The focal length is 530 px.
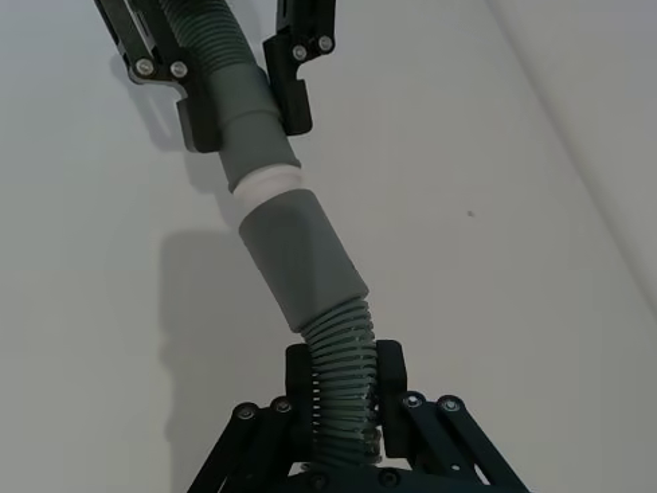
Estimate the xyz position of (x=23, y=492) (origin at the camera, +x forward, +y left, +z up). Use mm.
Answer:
(196, 116, -93)

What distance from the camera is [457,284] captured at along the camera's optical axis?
0.32 meters

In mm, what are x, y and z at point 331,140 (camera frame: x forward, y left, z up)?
(318, -2, 64)

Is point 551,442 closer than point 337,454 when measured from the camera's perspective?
No

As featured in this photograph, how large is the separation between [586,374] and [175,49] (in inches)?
12.11

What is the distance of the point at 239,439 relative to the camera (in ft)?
0.43

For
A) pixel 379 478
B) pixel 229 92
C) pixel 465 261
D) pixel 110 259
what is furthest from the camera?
pixel 465 261

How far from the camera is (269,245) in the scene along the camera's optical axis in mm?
153

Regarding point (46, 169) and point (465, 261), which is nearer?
point (46, 169)

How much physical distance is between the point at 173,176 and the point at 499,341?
0.679 ft

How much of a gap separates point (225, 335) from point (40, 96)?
14.2cm

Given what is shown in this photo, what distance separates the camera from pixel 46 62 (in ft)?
0.83

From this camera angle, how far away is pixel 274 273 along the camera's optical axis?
5.99 inches

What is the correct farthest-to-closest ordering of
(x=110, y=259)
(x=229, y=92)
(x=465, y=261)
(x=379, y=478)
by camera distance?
(x=465, y=261), (x=110, y=259), (x=229, y=92), (x=379, y=478)

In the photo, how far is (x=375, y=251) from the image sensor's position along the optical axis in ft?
0.99

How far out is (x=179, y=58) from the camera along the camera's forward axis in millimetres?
156

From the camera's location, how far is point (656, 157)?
1.436 ft

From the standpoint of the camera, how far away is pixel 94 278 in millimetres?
227

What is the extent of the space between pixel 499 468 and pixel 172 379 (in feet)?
0.49

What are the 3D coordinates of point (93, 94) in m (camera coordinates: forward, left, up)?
(0.256, 0.115, 0.074)

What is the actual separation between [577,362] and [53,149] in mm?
321

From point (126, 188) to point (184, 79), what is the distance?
0.10 metres
